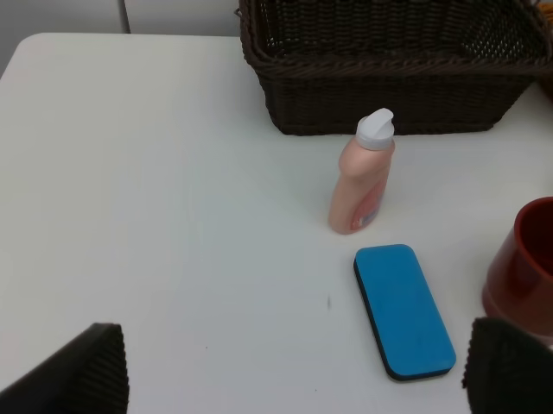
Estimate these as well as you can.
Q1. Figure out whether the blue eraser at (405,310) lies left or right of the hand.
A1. right

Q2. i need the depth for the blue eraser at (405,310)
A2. 410 mm

